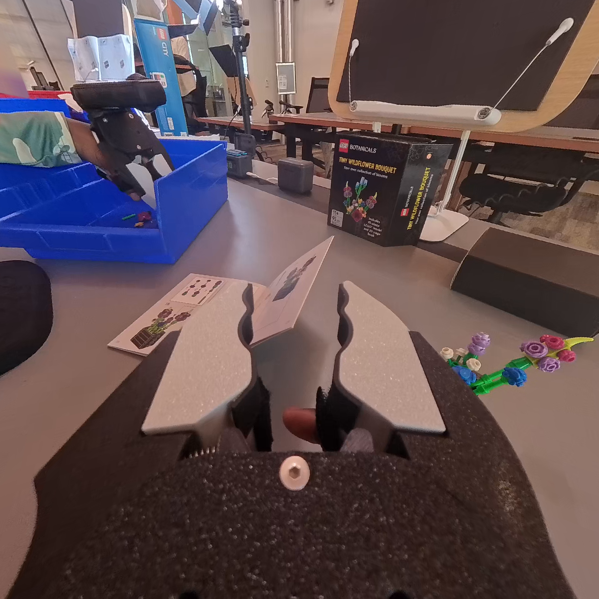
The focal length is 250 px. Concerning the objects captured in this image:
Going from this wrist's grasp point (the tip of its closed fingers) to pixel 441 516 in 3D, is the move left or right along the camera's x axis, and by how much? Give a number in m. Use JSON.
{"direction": "right", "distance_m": 0.027}

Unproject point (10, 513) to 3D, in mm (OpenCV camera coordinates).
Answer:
(-152, 112, 132)

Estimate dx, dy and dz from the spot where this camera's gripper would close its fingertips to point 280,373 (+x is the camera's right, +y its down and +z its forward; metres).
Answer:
(-0.014, 0.067, 0.057)

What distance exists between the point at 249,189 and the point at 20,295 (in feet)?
1.458

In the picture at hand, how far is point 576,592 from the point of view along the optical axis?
11.5cm

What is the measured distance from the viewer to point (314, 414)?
0.161 metres

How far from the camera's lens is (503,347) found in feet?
0.747

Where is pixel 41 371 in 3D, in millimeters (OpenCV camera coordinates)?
(-203, 57, 198)

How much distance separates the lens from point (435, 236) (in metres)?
0.398

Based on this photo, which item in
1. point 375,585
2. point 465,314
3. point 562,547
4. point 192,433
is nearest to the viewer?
point 375,585

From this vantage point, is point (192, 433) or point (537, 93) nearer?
point (192, 433)

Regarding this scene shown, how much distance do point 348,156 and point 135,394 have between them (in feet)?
1.242

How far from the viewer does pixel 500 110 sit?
1.015 ft

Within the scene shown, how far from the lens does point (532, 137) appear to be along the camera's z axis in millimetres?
1112

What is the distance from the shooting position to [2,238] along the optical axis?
28.3 centimetres

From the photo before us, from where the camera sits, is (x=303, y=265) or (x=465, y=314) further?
(x=465, y=314)

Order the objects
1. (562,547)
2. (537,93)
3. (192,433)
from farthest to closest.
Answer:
(537,93) → (562,547) → (192,433)

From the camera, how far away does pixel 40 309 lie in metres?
0.238

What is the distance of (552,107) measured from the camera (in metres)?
0.282

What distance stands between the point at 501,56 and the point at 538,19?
0.036 metres

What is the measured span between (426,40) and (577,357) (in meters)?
0.417

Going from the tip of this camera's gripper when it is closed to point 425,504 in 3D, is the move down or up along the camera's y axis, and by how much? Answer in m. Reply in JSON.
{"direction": "down", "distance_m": 0.045}

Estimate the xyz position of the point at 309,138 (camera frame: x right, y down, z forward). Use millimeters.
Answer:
(78, -1318, 2064)

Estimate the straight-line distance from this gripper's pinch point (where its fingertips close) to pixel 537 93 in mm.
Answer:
380

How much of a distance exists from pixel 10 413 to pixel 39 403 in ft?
0.052

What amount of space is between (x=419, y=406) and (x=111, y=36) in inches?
55.81

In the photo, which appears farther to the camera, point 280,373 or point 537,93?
point 537,93
